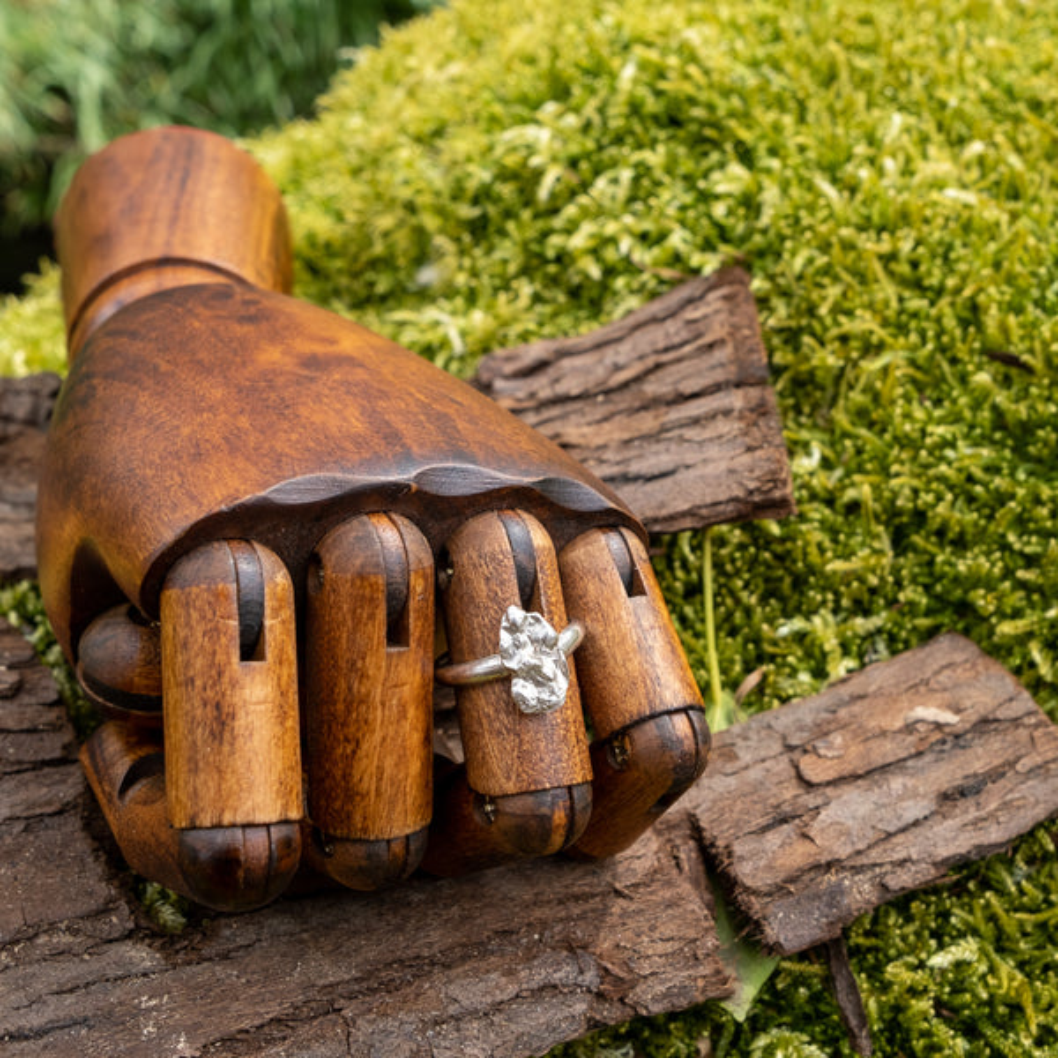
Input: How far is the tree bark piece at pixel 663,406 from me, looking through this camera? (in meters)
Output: 0.319
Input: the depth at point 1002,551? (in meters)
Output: 0.307
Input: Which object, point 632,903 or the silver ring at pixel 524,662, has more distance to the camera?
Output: point 632,903
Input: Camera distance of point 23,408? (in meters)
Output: 0.353
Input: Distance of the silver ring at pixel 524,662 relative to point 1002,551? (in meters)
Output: 0.119
